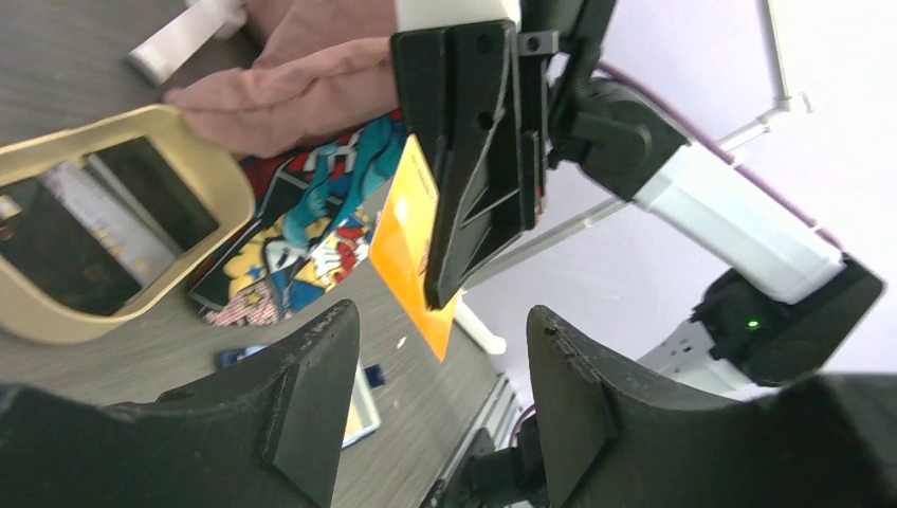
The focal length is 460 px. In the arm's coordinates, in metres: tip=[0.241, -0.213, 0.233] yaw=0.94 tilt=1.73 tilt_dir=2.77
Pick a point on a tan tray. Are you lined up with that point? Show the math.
Tan tray: at (35, 316)
Spot straight below the gripper: (59, 504)
Offset right in the picture: about -0.068 m
Offset up in the picture: about 0.051 m
Picture right, in the arm's axes = (cos(yaw), sin(yaw)) = (cos(0.94), sin(0.94)) = (0.590, 0.808)
Picture up, in the arm's axes = (-sin(yaw), cos(yaw)) = (-0.808, 0.590)
Move = offset right * picture right + offset up * picture up = -0.068 * (0.590, 0.808) + 0.051 * (-0.808, 0.590) = (-0.081, -0.025) m
New position = tip + move = (0.241, -0.213) + (-0.081, -0.025) = (0.160, -0.238) m
Distance to move = sqrt((-0.081)^2 + (-0.025)^2) = 0.085 m
Lined up (within 0.02 m)? 0.085 >= 0.02, so no
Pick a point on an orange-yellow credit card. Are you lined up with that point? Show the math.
Orange-yellow credit card: at (400, 246)
Spot straight below the gripper: (59, 504)
Offset right in the picture: about -0.019 m (as if seen from straight overhead; perspective puts the point's pixel right of the landing spot)
Offset up in the picture: about 0.018 m
Picture right, in the arm's axes = (cos(yaw), sin(yaw)) = (cos(0.94), sin(0.94)) = (0.590, 0.808)
Picture up, in the arm's axes = (-sin(yaw), cos(yaw)) = (-0.808, 0.590)
Move = offset right * picture right + offset up * picture up = -0.019 * (0.590, 0.808) + 0.018 * (-0.808, 0.590) = (-0.026, -0.005) m
New position = tip + move = (0.241, -0.213) + (-0.026, -0.005) = (0.215, -0.218) m
Distance to move = sqrt((-0.026)^2 + (-0.005)^2) = 0.026 m
Lined up (within 0.02 m)? 0.026 >= 0.02, so no
